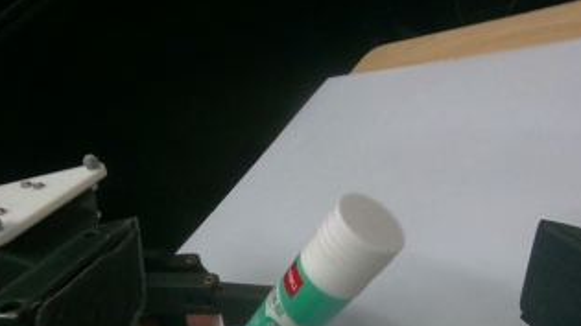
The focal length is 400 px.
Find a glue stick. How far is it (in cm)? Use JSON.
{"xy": [355, 245], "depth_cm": 11.9}
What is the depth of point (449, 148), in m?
0.33
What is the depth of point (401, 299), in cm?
25.5
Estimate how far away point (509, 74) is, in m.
0.34
